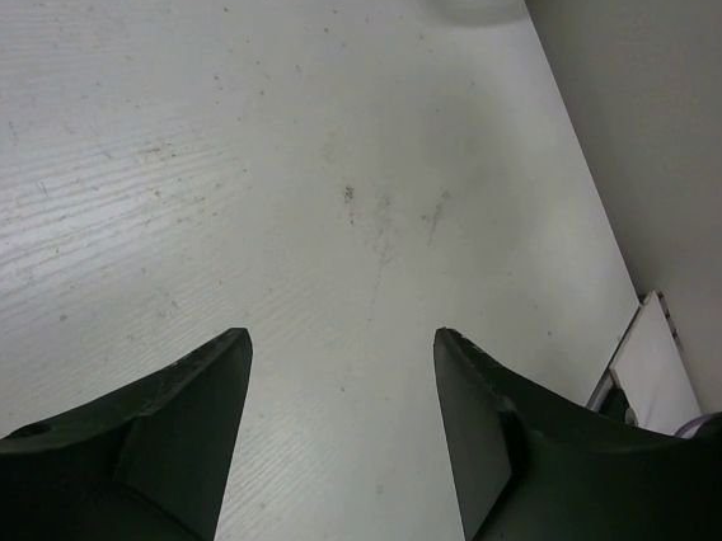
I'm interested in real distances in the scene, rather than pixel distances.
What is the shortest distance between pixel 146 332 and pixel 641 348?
1.809 ft

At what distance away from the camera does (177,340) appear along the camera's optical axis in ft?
0.71

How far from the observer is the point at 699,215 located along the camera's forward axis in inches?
22.66

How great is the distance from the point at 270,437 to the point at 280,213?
0.12 meters

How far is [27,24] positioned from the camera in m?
0.20

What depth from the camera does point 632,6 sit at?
54.0 cm

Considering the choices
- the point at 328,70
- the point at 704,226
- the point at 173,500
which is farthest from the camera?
the point at 704,226

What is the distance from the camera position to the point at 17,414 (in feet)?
0.56

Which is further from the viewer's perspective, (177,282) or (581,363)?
(581,363)

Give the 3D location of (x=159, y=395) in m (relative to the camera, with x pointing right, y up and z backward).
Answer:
(-0.038, -0.024, -0.092)

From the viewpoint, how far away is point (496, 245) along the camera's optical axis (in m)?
0.41

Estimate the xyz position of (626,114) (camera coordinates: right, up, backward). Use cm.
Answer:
(30.9, 18.2, -58.2)

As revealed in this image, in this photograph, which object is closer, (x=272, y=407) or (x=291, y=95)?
(x=272, y=407)

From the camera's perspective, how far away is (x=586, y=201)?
0.56 m

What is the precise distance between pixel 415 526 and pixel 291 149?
9.12 inches

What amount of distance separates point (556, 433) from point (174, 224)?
19.7 cm

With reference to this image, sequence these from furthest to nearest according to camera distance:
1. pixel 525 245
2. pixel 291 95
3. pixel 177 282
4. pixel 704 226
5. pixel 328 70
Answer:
pixel 704 226
pixel 525 245
pixel 328 70
pixel 291 95
pixel 177 282

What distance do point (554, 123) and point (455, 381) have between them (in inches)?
19.41

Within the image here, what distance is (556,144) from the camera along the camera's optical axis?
52.9cm

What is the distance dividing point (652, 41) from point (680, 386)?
0.42m

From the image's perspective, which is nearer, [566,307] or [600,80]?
[566,307]

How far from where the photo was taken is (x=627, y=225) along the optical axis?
63.0 centimetres

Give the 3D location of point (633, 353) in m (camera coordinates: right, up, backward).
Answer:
(0.303, -0.093, -0.547)
